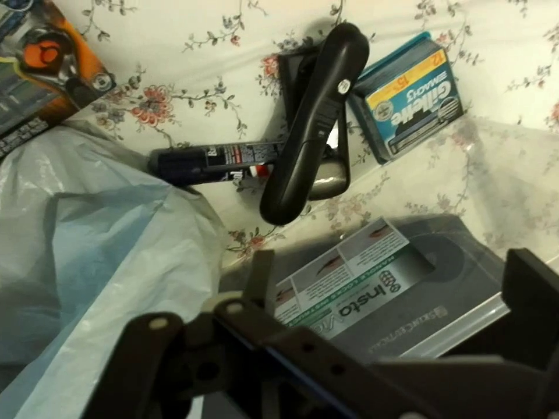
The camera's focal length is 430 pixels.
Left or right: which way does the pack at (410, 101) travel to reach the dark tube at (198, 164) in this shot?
left

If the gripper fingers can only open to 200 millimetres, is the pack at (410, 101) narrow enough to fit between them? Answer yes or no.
yes

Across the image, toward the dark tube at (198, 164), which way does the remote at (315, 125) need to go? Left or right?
left

